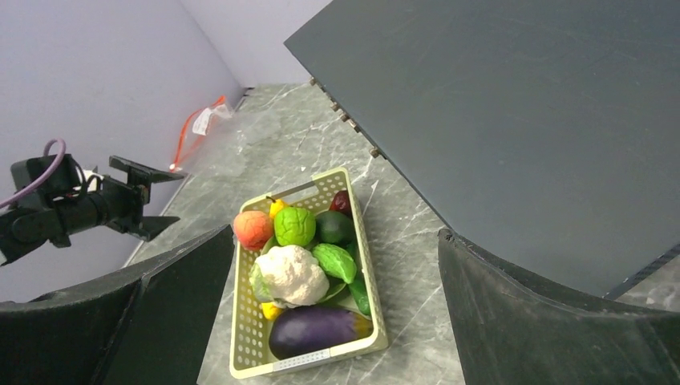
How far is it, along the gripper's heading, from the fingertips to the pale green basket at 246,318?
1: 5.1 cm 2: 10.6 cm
2
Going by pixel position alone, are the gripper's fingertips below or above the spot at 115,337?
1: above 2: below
1
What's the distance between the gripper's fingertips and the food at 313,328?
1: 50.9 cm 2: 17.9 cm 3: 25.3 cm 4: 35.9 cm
4
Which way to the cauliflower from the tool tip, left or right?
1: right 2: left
2
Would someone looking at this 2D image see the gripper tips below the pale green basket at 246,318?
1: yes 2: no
2
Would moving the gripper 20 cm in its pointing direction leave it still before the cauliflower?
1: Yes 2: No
2
